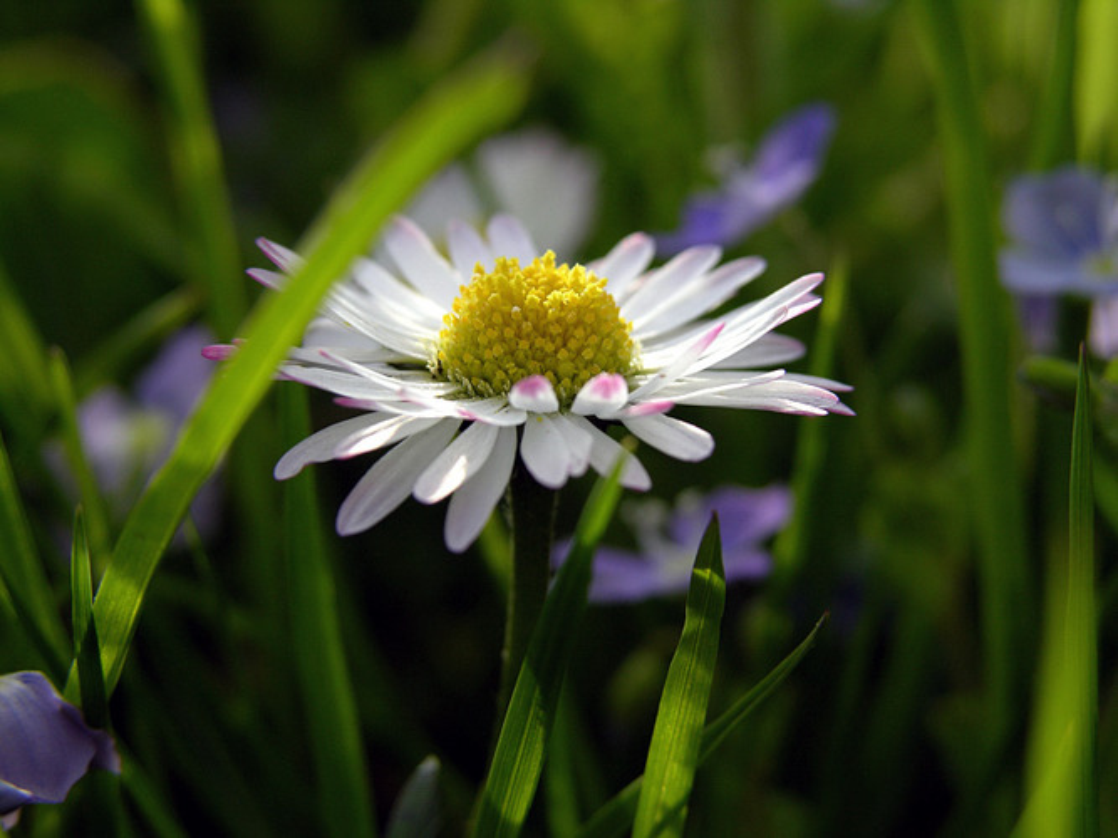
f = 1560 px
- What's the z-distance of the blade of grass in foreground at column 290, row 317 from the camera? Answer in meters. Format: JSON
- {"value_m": 0.047}
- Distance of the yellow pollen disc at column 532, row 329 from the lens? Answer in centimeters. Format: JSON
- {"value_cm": 6.1}
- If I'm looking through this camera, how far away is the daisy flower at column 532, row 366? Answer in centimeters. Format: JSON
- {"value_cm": 6.0}
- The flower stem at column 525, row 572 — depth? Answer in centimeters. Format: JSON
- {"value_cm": 5.7}
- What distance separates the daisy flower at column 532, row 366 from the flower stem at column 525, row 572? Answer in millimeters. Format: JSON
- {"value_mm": 8}
